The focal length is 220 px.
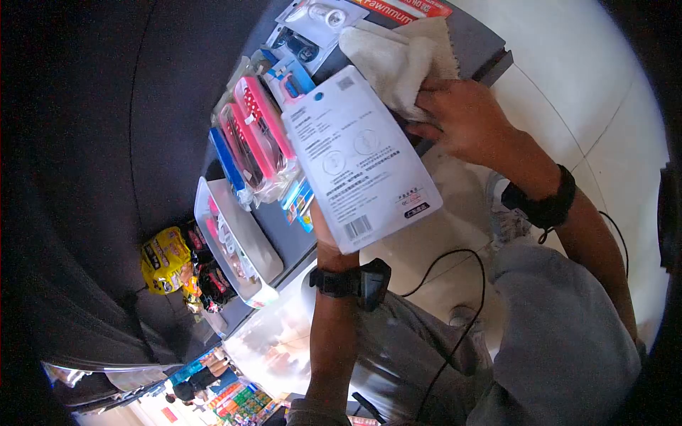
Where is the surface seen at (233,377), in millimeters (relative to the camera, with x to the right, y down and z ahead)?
(-2108, 3076, 3009)

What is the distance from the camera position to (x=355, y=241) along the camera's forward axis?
18.3cm

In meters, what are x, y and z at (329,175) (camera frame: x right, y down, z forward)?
(-0.012, -0.039, 0.192)

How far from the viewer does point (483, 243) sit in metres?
0.400

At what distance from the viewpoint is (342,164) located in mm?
187

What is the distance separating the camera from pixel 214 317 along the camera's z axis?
1.106 metres

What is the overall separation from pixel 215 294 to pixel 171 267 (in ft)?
0.511

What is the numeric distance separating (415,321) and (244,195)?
1.288 ft

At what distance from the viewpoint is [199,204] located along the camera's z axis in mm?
531

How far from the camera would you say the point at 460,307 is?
482mm

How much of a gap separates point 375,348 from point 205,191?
0.524m

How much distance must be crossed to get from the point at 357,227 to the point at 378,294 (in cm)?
13.3

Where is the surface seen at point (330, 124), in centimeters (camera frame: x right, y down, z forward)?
(-1.1, -8.8, 19.2)

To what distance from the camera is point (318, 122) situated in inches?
7.75

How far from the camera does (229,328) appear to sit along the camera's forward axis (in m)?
1.198

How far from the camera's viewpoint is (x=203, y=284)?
528 millimetres
